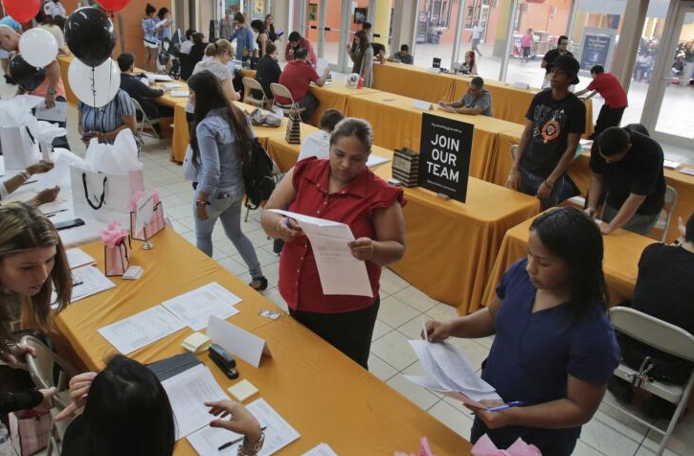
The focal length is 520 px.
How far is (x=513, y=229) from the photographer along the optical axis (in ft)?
11.2

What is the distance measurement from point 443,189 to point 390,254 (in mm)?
1825

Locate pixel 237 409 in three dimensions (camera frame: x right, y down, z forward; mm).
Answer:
(-296, 492, 1451)

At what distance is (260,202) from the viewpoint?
3551mm

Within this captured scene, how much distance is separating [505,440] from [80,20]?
144 inches

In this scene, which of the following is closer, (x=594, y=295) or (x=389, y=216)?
(x=594, y=295)

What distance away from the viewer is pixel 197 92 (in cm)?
308

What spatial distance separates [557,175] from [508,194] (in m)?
0.43

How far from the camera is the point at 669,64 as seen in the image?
27.2 ft

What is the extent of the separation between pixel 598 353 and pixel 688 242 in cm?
165

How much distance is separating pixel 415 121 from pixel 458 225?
331cm

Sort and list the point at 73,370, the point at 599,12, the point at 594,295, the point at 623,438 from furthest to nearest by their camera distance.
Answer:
the point at 599,12 > the point at 623,438 > the point at 73,370 > the point at 594,295

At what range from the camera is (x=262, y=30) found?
10.3 meters

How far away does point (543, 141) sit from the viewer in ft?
13.8

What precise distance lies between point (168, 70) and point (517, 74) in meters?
8.98

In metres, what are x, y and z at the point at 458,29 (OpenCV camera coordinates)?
(2.49, -4.44, 11.28)

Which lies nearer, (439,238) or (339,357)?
(339,357)

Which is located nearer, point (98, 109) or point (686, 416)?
point (686, 416)

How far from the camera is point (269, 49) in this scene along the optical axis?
24.8 ft

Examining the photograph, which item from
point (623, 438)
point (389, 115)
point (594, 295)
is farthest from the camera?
point (389, 115)

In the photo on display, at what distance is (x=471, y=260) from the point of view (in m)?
3.67

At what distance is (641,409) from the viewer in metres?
3.04

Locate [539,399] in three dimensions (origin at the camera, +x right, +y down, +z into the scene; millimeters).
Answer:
(593, 521, 1607)
